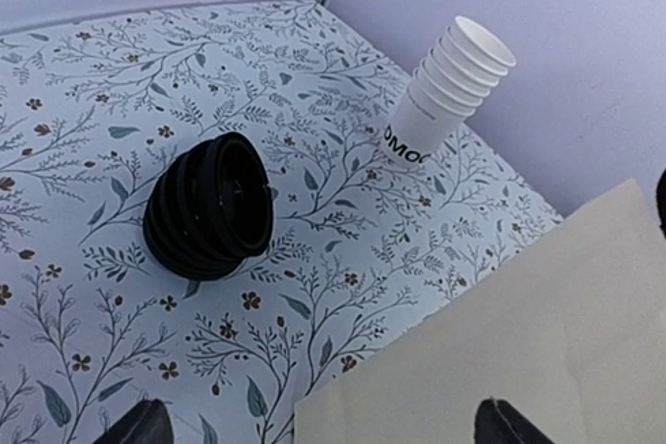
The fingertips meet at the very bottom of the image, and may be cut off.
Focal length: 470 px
Distance, please: fingertips to the cream paper bag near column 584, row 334. [m] Digits only. -> 0.108
